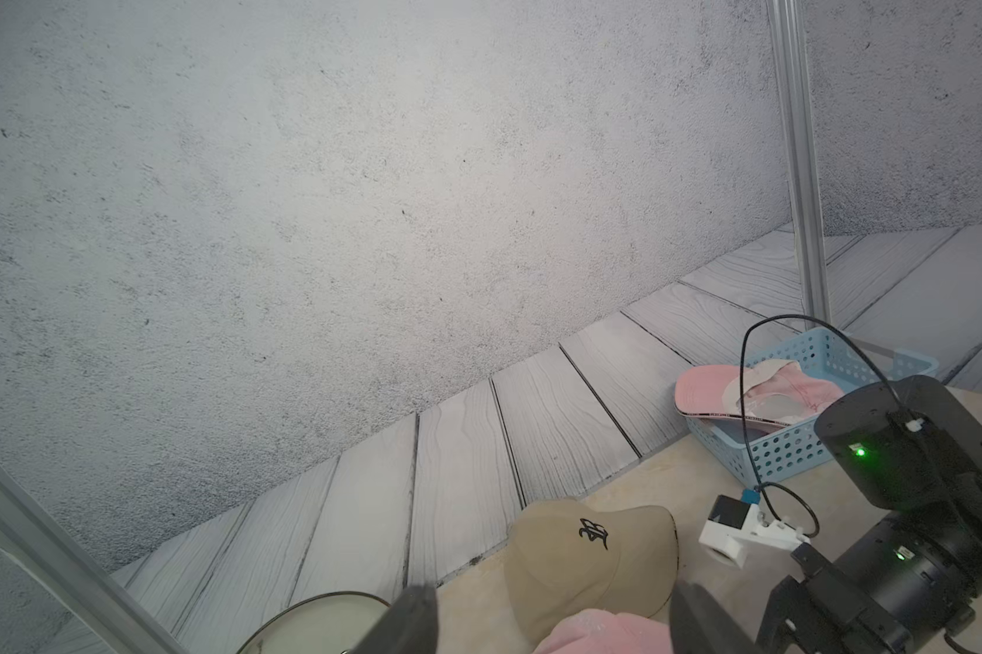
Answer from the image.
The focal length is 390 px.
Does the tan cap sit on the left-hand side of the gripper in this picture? No.
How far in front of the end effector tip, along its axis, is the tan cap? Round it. The gripper's remaining advance to be level with the tan cap is 0.26 m.
